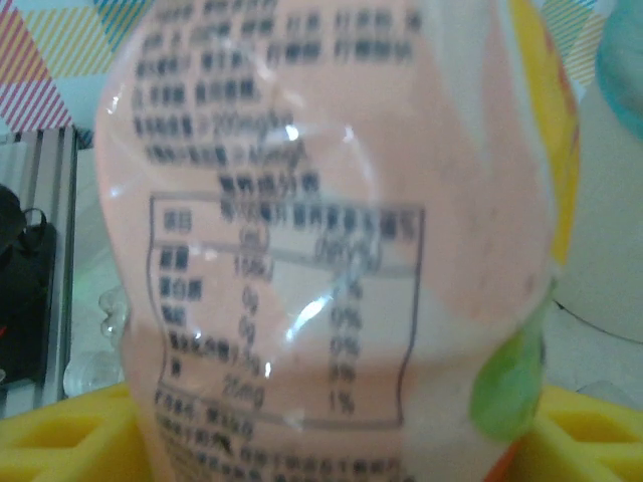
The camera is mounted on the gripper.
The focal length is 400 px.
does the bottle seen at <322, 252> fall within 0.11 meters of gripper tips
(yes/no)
Yes.
